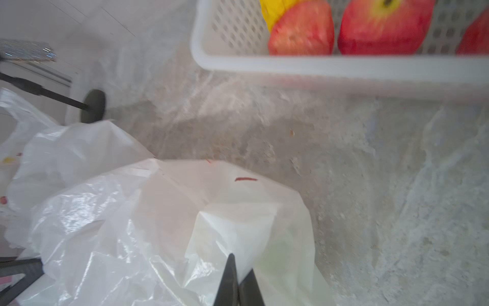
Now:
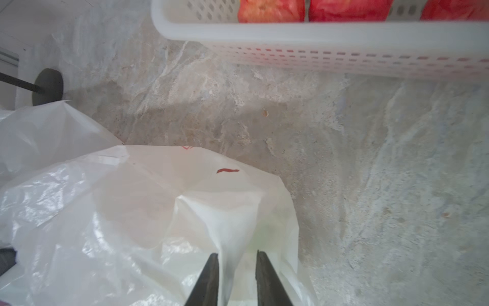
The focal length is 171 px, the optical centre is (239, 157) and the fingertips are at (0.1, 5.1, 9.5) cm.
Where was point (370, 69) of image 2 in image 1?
[405, 93]
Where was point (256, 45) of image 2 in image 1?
[285, 74]
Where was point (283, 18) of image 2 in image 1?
[312, 47]
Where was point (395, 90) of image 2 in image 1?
[433, 113]
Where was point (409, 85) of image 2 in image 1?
[450, 109]
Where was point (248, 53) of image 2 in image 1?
[276, 78]
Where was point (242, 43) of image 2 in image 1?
[271, 72]
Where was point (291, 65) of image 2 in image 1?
[319, 88]
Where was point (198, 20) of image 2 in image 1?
[230, 48]
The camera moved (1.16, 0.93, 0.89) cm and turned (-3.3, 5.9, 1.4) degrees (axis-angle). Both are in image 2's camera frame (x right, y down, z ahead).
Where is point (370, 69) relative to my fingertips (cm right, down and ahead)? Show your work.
Match in image 1: (405, 93)
Lens distortion: small, but non-square pixels can throw off triangulation
Depth by eye ~ 17.3 cm
Right of the camera ~ 13.3 cm
Down from the camera ~ -8.3 cm
Offset = (right, down, depth) - fingertips = (13.3, -8.3, 17.3) - (0.1, 5.1, 9.5) = (13.2, -13.4, 7.8) cm
Between the fingers? no
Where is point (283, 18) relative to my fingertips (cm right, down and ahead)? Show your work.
Match in image 1: (312, 47)
Lens distortion: small
With the camera's turn undone = (312, 47) rotated by (3.3, -5.9, -1.4) degrees = (292, 35)
Parallax in y = 35 - 18 = 17 px
Pixels from centre = 35 - 157 = -122 px
Depth = (focal length * move down - pixels from centre * move ahead) / parallax = (171 * 0.93 - (-122) * 0.89) / 17 = (159.03 - (-108.58)) / 17 = 267.61 / 17 = 15.7 cm
Right of the camera ~ 4.1 cm
Down from the camera ~ -11.9 cm
Offset = (right, down, depth) - fingertips = (4.1, -11.9, 15.7) - (0.1, 5.1, 9.5) = (4.0, -17.0, 6.2) cm
Between the fingers? no
